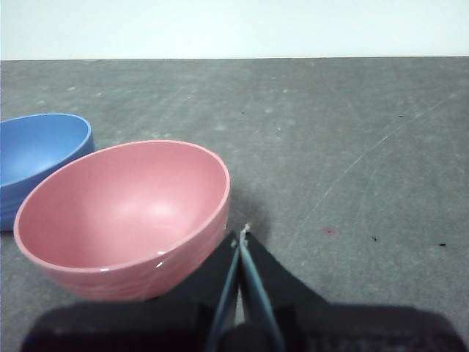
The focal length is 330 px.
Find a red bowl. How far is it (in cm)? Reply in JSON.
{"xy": [127, 219], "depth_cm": 29.6}
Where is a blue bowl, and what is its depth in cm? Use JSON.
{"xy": [42, 142], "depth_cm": 38.2}
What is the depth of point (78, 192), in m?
0.278
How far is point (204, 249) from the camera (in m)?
0.208
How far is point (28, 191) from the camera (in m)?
0.275
